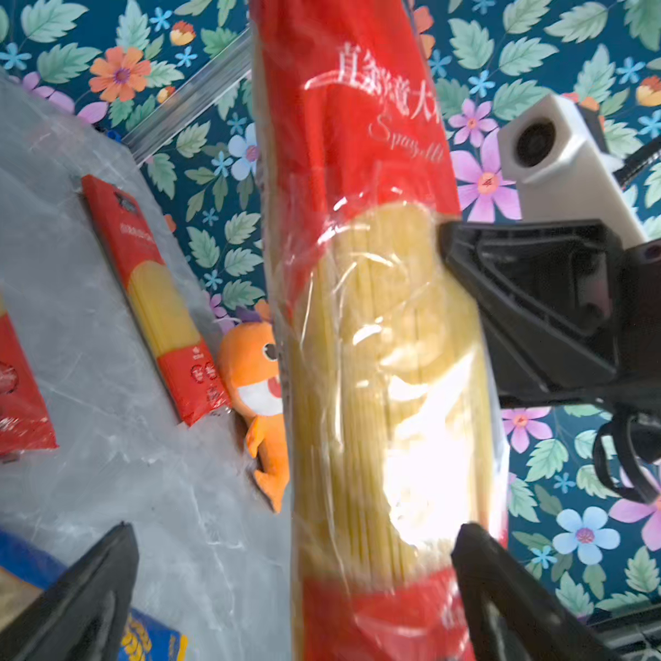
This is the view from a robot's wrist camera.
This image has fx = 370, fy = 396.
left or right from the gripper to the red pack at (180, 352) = left
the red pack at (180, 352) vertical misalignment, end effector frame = down 11.2 cm
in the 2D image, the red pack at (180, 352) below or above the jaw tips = above
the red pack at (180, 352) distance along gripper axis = 29.9 cm
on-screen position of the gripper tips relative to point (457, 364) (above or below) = below
